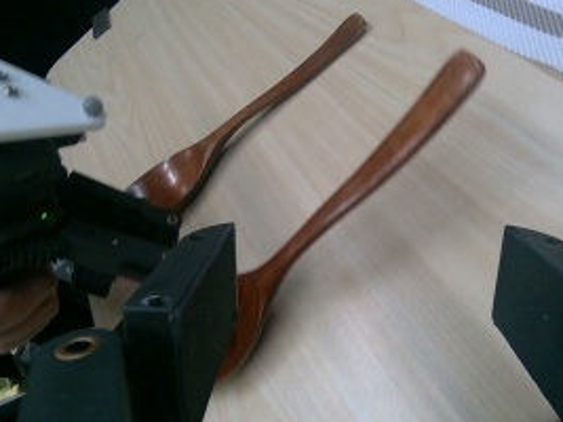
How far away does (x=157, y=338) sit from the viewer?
68 mm

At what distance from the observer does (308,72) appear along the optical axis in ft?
0.868

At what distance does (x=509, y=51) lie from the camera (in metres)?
0.202

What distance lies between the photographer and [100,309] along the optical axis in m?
0.270

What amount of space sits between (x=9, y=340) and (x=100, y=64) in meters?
0.294

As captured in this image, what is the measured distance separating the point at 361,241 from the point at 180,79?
0.217m

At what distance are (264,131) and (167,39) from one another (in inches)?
7.02

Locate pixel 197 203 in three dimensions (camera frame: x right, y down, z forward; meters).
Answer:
(-0.048, -0.004, 0.270)

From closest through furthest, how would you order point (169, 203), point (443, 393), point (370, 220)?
1. point (443, 393)
2. point (370, 220)
3. point (169, 203)

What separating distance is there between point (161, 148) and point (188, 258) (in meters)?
0.246

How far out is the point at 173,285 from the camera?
0.076 metres

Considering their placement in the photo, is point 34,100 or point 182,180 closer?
point 34,100

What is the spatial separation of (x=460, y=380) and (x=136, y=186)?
21.1 cm

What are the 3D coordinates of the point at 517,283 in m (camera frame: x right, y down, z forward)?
(0.048, 0.015, 0.089)

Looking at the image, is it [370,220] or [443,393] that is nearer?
[443,393]

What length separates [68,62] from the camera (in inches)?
19.08

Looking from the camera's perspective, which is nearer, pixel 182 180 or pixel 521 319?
pixel 521 319

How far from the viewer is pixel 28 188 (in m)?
0.186

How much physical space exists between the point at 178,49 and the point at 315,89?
0.529 ft

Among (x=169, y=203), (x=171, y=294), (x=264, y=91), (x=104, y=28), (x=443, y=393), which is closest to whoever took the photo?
(x=171, y=294)

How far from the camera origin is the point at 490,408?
14.1cm

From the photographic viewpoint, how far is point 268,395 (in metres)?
0.188

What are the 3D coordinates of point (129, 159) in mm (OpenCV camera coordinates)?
(-106, -36, 334)
